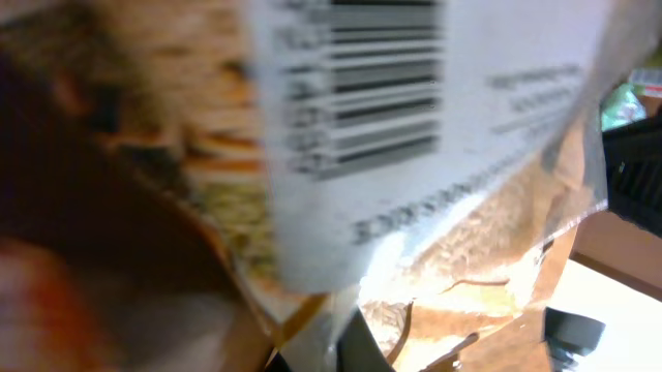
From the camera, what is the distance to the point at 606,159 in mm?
161

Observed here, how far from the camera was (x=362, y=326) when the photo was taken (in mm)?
72

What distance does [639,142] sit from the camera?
152 mm

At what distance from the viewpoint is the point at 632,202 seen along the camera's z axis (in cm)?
15.6

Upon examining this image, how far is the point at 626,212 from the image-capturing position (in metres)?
0.16

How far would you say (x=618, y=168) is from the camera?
0.518 ft
